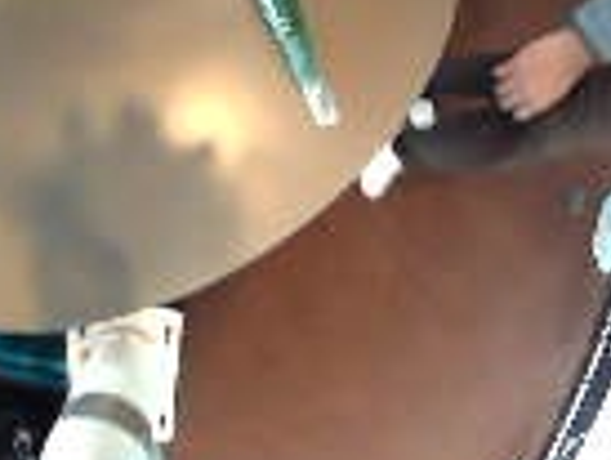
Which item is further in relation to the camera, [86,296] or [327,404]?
[327,404]

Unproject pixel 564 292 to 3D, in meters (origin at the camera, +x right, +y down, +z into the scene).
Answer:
(1.643, 0.360, 1.708)

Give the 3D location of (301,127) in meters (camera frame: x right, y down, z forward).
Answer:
(-0.006, -0.102, 0.333)

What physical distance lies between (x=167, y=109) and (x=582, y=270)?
245.7 cm

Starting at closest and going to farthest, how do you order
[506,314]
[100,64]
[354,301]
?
[100,64]
[354,301]
[506,314]

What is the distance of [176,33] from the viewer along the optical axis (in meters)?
0.291

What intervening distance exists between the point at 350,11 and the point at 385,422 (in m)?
1.629

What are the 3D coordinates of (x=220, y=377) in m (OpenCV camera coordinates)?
(-0.333, 0.536, 1.177)

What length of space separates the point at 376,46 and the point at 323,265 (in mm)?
966

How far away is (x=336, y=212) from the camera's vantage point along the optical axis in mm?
1238

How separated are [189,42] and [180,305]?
0.977 m

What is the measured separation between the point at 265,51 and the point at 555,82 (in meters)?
0.357

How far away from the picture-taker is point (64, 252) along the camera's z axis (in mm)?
288

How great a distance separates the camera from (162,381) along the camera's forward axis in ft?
1.267

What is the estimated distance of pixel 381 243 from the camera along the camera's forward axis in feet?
4.268

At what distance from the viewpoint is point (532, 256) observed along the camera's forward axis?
156.8 centimetres

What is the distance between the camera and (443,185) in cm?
135.0

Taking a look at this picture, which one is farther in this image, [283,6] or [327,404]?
[327,404]

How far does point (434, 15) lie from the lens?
352 millimetres

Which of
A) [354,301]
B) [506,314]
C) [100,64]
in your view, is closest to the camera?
[100,64]

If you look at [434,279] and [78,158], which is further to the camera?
[434,279]

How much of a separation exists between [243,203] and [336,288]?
0.988 m

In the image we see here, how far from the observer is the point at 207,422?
1.179 m
